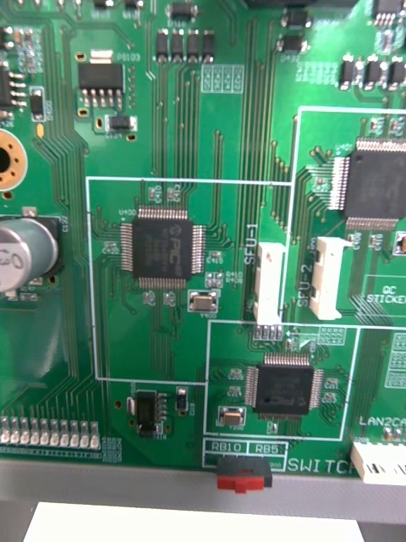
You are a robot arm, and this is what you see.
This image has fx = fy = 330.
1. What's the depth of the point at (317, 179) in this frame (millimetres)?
52
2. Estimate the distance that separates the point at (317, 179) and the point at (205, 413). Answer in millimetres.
46
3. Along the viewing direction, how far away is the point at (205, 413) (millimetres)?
63
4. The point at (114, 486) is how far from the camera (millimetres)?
68
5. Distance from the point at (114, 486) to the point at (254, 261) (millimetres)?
55
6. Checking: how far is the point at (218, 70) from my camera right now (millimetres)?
49
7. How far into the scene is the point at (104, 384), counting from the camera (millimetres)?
62
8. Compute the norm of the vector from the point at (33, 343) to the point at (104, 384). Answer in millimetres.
15
